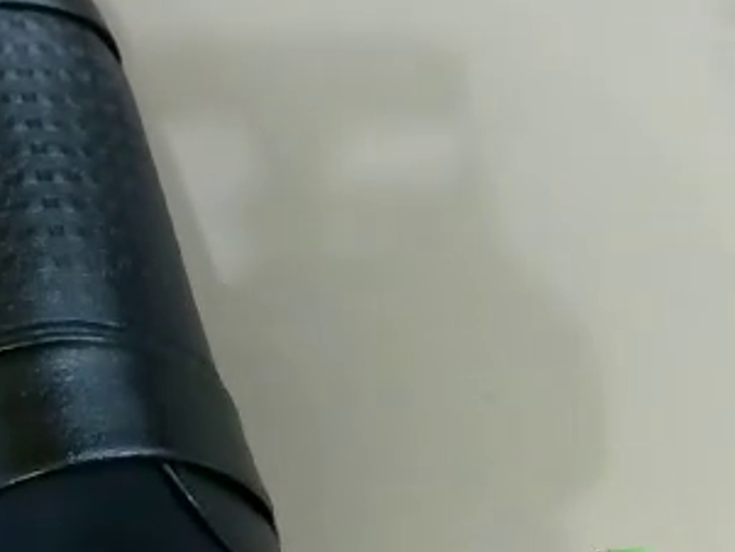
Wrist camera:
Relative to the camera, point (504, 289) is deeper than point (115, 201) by 6.7 cm.
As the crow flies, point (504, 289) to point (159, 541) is 12.7 cm.
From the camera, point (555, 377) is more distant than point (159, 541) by 10.7 cm.
